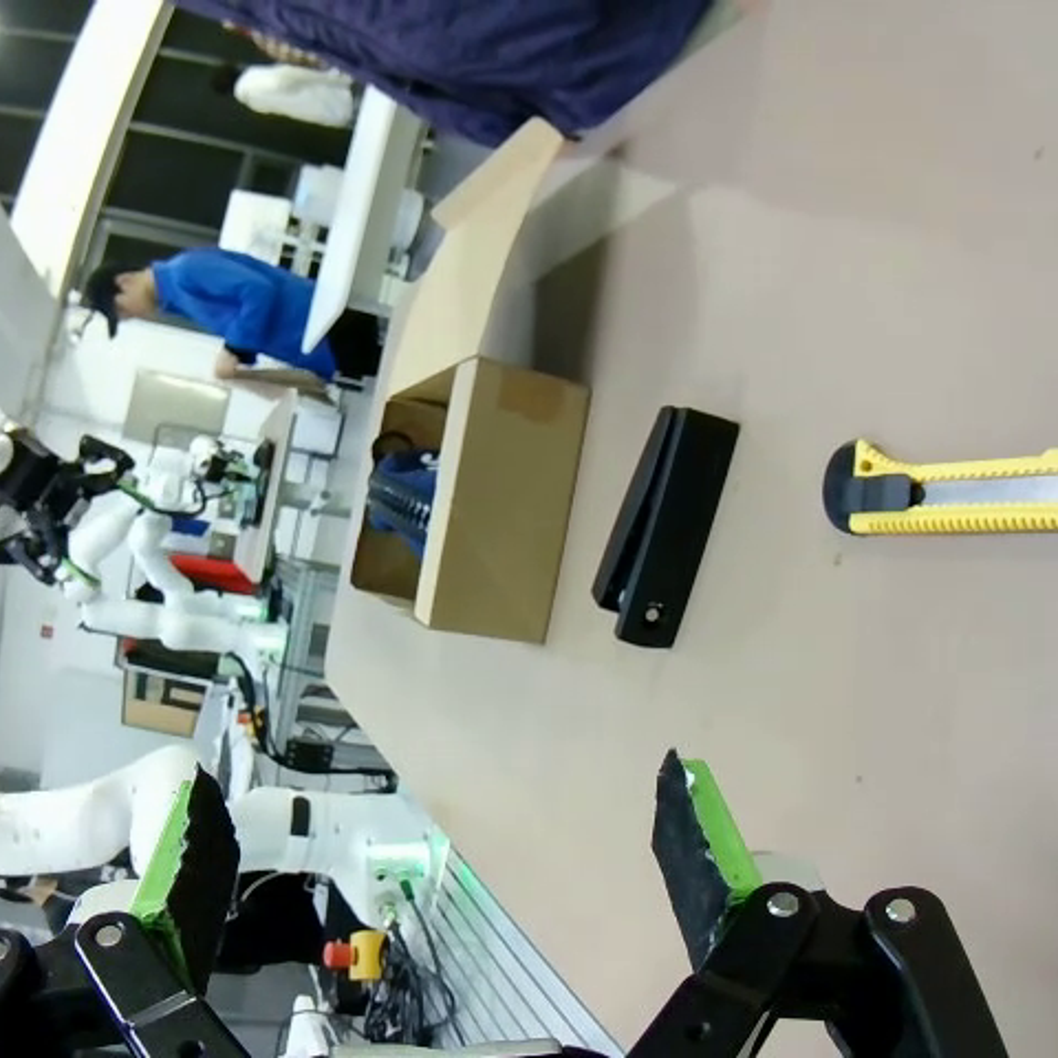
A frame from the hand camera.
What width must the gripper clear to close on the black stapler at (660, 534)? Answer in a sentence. From the image, the width of the black stapler at (660, 534) is estimated at 4.7 centimetres.
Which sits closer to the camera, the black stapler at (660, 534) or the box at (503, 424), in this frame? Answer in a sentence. Between the black stapler at (660, 534) and the box at (503, 424), the one closer to the camera is the black stapler.
